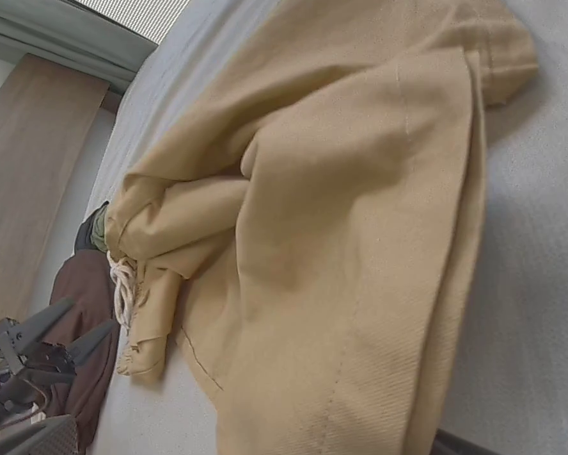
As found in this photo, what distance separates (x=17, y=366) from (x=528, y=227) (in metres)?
0.382

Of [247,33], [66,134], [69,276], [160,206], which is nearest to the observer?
[160,206]

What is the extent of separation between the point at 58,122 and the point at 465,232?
1.362 meters

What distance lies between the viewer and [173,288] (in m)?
0.265

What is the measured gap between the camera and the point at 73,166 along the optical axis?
102.4cm

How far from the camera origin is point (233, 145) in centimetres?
19.7

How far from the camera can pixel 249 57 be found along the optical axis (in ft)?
0.633

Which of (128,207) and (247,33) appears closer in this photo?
(128,207)

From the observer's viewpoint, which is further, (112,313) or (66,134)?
(66,134)

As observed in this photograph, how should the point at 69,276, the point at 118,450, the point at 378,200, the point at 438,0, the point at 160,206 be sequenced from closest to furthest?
the point at 378,200 < the point at 438,0 < the point at 160,206 < the point at 118,450 < the point at 69,276

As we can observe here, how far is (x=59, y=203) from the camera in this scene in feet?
3.088

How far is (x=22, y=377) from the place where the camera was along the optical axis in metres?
0.234

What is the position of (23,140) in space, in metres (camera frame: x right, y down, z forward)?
(-0.897, -0.328, 0.929)

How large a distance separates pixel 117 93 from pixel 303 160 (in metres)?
1.488

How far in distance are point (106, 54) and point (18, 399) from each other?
4.253ft

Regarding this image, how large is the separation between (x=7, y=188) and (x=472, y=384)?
1.214 m

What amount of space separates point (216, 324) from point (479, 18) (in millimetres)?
238

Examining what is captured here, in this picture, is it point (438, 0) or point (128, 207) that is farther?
point (128, 207)

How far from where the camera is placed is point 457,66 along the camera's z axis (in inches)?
3.51

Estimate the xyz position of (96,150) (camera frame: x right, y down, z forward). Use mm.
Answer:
(-714, -312, 1146)

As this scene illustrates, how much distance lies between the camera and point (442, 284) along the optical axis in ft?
0.267

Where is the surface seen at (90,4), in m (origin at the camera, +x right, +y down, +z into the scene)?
(-0.718, -0.896, 1.029)

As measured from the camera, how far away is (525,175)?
118mm
